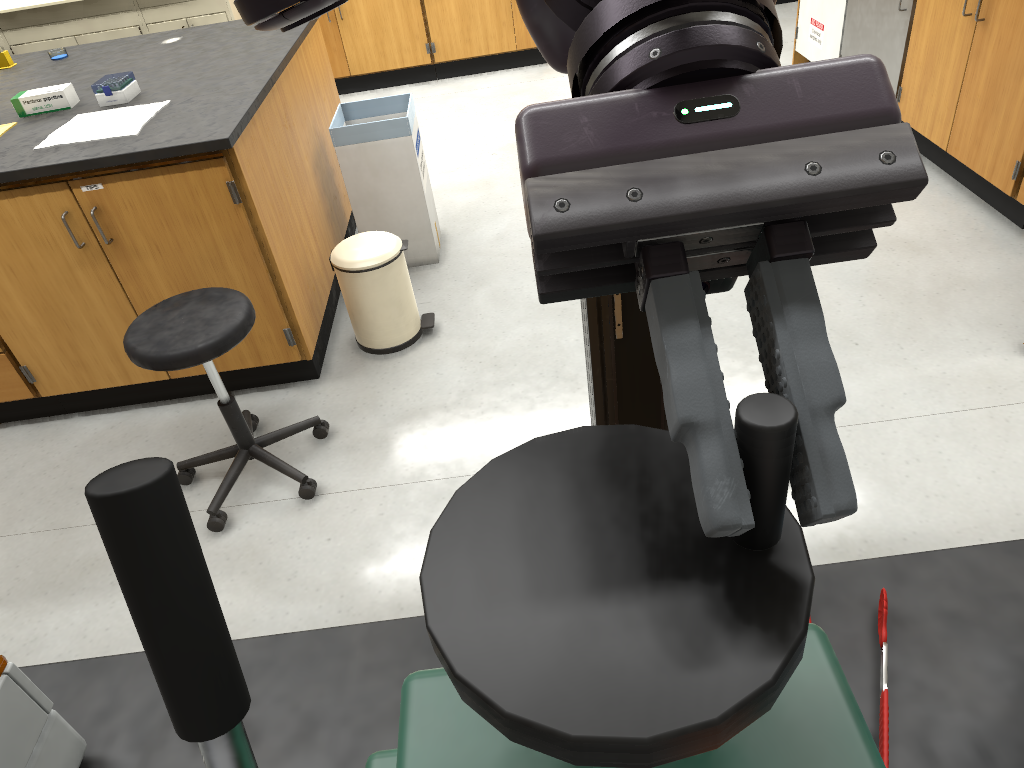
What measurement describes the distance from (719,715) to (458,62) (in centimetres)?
558.0

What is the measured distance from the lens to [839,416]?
211.3 centimetres

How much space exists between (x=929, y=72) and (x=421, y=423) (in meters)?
2.576

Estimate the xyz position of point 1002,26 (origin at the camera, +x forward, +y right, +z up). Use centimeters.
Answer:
(260.1, 172.2, 125.5)

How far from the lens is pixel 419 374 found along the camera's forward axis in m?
2.536

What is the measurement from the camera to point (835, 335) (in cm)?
240.6

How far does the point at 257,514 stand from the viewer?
2.109 m

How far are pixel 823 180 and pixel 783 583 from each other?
0.115m

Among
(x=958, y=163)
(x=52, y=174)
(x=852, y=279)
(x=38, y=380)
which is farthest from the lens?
(x=958, y=163)

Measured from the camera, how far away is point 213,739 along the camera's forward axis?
25.8cm

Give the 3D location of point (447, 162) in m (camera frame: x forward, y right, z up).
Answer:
(4.029, -0.351, 1.205)

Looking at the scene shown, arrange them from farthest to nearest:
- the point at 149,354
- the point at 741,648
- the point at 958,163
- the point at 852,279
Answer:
1. the point at 958,163
2. the point at 852,279
3. the point at 149,354
4. the point at 741,648

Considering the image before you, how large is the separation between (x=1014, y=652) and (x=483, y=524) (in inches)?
23.06

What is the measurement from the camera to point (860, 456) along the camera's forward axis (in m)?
1.984

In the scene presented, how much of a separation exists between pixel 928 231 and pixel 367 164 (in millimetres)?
2166

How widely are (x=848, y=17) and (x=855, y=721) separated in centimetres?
424.2

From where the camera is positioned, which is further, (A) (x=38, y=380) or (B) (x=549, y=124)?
(A) (x=38, y=380)

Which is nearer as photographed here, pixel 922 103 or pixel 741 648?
pixel 741 648

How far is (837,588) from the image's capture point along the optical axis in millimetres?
678

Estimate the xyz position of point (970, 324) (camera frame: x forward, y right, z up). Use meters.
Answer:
(2.360, 1.460, 0.190)

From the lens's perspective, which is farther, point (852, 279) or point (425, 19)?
point (425, 19)

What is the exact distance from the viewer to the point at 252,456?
2165 millimetres

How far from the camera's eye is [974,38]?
9.055 feet
